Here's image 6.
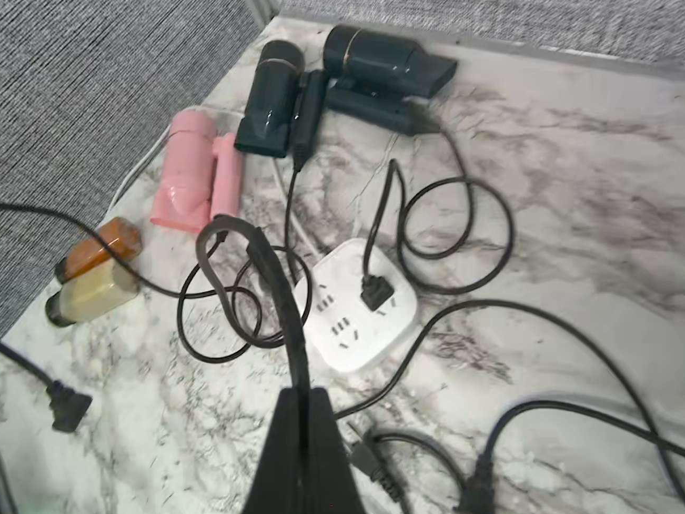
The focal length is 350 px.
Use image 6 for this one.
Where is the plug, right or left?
Left.
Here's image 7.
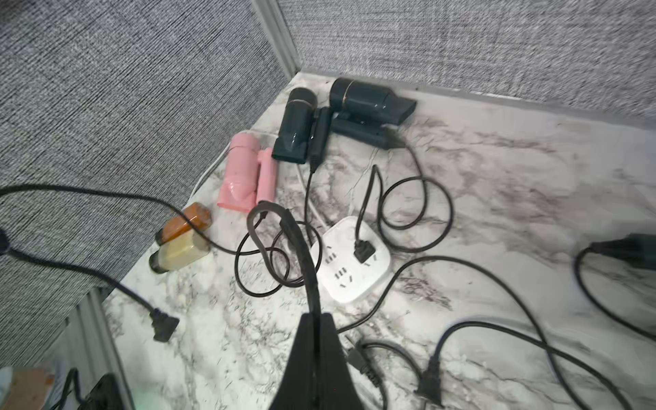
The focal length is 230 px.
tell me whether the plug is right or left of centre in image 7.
Left.
